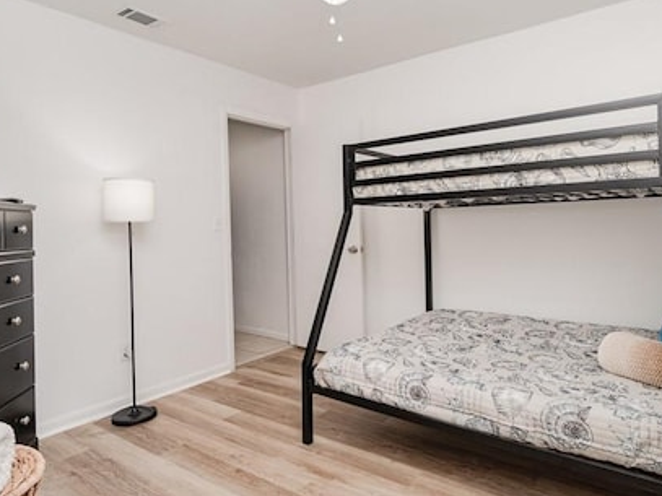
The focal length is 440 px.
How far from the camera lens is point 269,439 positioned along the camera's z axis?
2.50 m

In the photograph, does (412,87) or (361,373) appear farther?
(412,87)

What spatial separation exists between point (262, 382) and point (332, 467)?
4.30 ft

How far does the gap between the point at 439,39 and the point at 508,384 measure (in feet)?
8.09

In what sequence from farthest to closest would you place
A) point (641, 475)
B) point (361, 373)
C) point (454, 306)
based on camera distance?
point (454, 306)
point (361, 373)
point (641, 475)

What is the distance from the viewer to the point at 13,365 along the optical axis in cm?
216

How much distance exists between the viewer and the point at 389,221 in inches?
148

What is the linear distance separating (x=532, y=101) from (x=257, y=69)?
2219 mm

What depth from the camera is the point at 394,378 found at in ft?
7.07

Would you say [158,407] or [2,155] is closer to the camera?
[2,155]

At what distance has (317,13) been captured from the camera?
269 cm

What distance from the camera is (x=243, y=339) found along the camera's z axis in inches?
185

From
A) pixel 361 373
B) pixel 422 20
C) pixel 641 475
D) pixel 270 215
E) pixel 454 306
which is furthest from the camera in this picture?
pixel 270 215

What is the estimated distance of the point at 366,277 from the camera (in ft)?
12.9

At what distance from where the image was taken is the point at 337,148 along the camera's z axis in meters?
4.00

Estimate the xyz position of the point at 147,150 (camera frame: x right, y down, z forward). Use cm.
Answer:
(-131, -70, 312)

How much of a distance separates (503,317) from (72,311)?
2.81 metres

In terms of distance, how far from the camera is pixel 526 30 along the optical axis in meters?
2.96

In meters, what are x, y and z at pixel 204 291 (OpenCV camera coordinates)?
(-1.00, 0.34, 3.52)

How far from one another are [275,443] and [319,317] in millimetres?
710

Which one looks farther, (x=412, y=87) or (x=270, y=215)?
(x=270, y=215)

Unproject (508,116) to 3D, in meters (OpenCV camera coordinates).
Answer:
(1.29, -0.96, 3.08)

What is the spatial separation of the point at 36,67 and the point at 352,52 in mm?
2114
